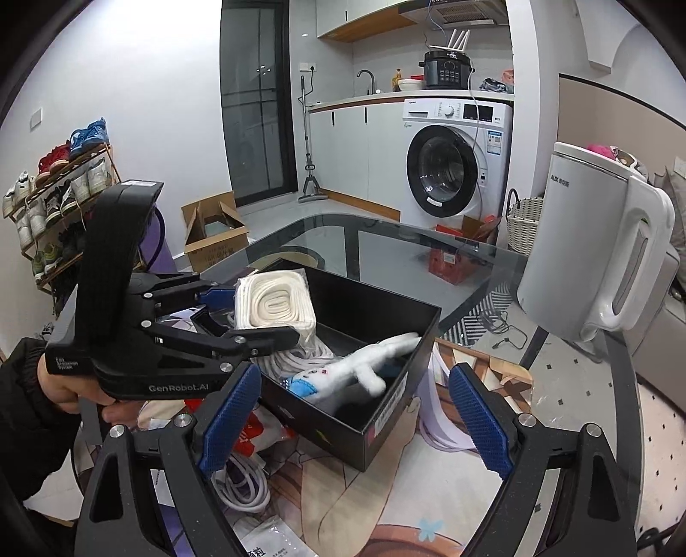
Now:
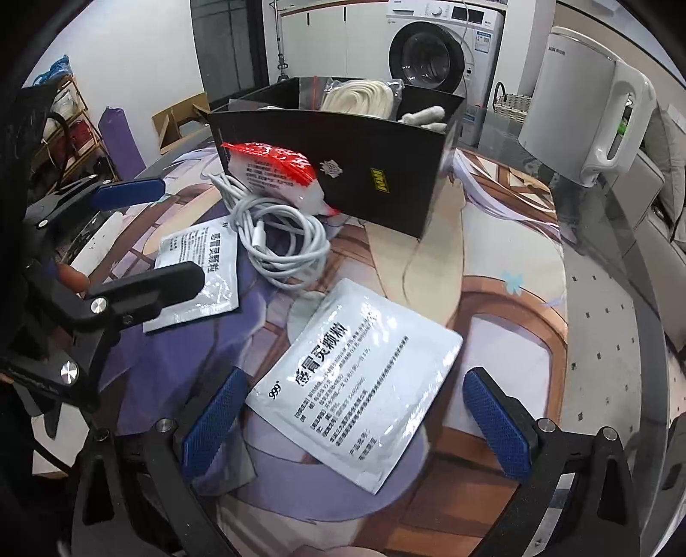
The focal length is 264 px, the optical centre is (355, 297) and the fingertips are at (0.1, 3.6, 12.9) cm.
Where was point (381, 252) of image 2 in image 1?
[311, 493]
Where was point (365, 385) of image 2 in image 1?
out of view
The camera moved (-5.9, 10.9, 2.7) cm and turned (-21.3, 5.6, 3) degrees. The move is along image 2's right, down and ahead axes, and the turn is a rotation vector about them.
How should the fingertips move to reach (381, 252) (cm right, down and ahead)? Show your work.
Same point in image 1: (311, 493)
Lens distortion: too large to triangulate
Estimated depth ~ 15.9 cm
Right of the camera = (x - centre x) * depth / focal length = (381 - 355) * 15.9 / 264 = 1.6 cm
Down from the camera = (y - centre y) * depth / focal length = (252 - 297) * 15.9 / 264 = -2.7 cm
Offset = (right, down, depth) - fingertips = (1.6, -2.7, 15.9) - (0.1, 3.6, 12.9) = (1.5, -6.3, 3.0) cm
If I closed now, would that point be between the fingertips? no
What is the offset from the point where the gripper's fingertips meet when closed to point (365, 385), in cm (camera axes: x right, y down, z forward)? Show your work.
Same point in image 1: out of view, so can't triangulate
Estimated depth ~ 11.1 cm
Right of the camera ~ 0.4 cm
Down from the camera ~ 3.9 cm
Offset = (right, down, depth) - fingertips = (0.4, 3.9, 11.1) - (0.1, 3.6, 12.9) = (0.3, 0.3, -1.8) cm
If I closed now, would that point be between the fingertips? yes
